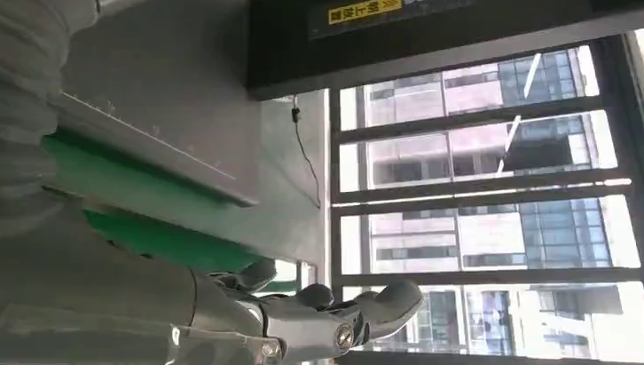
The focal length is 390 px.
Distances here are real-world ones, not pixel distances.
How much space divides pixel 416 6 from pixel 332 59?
10.5 centimetres

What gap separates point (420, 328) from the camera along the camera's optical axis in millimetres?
2316

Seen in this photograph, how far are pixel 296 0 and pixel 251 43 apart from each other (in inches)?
2.84

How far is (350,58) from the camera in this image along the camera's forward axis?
0.408m

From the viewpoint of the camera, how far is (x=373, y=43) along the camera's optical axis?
1.336 ft

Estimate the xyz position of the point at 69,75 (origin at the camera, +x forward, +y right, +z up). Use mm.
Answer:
(223, -147, 62)

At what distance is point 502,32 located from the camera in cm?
38.3

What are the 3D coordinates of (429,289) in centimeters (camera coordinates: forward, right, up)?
(237.7, 67.3, -66.6)

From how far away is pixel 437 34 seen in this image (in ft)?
1.295

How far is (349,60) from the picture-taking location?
0.407 m

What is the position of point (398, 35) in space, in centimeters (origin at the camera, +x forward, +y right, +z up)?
(40.3, 8.0, 15.2)

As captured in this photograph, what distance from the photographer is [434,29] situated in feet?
1.304

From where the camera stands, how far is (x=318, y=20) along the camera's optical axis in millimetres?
433

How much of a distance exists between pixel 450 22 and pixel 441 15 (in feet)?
0.042

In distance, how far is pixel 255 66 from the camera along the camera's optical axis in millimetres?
438
